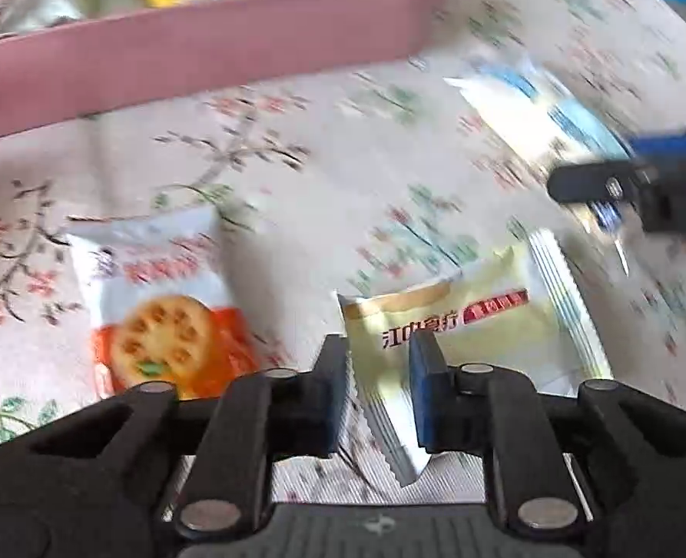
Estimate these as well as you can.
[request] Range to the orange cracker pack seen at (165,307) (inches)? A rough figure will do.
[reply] Looks like 7in.
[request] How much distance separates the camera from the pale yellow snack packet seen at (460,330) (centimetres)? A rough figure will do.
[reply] 19cm or so.
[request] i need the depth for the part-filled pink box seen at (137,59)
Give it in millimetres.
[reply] It's about 192mm away.
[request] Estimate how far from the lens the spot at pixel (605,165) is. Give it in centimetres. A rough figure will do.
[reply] 18cm from the camera.
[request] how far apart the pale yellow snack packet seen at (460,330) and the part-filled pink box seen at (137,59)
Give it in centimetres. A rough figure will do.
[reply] Roughly 15cm in a straight line.
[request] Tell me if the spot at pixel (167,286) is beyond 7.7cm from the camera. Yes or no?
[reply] yes
